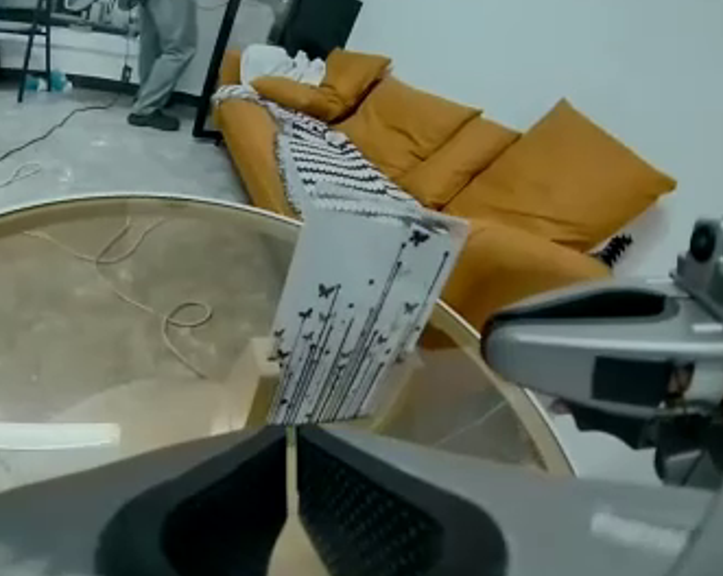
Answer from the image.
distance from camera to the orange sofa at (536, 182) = 29.7 inches
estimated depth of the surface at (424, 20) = 46.1 inches
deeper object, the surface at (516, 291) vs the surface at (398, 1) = the surface at (398, 1)
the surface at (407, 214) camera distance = 5.6 inches
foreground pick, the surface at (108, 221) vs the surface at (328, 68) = the surface at (108, 221)
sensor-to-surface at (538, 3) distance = 32.1 inches
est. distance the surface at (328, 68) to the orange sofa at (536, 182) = 45.5 inches
